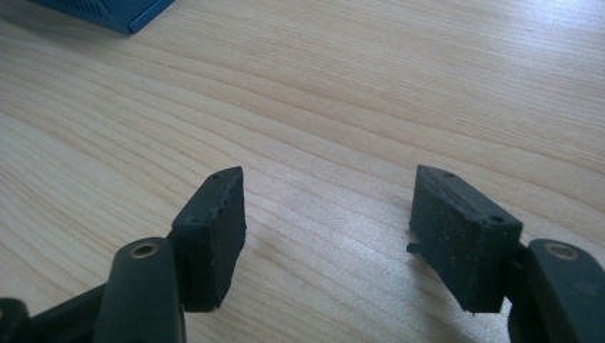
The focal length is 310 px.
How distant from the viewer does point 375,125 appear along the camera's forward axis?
13.2 centimetres

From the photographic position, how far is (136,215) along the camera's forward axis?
0.420 feet

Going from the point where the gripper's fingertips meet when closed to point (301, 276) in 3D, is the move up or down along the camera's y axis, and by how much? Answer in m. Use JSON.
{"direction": "down", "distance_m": 0.029}

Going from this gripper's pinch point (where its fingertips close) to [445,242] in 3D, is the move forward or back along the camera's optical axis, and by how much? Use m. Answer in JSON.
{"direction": "back", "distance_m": 0.036}

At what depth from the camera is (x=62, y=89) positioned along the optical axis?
7.11 inches

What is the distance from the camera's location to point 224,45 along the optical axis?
0.178 meters

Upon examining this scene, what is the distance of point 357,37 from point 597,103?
4.14 inches

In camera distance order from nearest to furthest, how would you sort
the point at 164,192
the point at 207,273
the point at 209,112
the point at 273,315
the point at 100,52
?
the point at 207,273
the point at 273,315
the point at 164,192
the point at 209,112
the point at 100,52

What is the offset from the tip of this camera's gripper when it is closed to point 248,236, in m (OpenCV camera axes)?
(-0.029, 0.018, 0.003)

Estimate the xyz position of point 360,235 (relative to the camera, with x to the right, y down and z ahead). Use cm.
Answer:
(2.1, 2.3, 10.9)

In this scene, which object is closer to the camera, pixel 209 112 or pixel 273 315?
pixel 273 315

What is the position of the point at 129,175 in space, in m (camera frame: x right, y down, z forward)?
(-0.078, 0.002, 0.140)

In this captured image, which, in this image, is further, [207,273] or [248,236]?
[248,236]

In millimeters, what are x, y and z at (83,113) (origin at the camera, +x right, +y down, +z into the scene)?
(-118, -31, 167)

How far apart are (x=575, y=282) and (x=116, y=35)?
251mm

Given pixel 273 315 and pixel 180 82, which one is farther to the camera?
pixel 180 82

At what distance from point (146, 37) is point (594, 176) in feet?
0.768

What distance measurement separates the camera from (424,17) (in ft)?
0.531

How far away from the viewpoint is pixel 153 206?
12.9 cm

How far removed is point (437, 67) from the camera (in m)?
0.143

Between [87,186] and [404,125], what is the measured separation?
14.3 centimetres

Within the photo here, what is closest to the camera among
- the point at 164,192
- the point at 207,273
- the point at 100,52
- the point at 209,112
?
the point at 207,273

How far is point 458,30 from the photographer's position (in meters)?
0.153

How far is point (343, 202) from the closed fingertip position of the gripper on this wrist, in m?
0.009

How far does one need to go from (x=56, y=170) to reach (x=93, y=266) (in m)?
0.060

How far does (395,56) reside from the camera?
0.151m

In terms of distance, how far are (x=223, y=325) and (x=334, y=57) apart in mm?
129
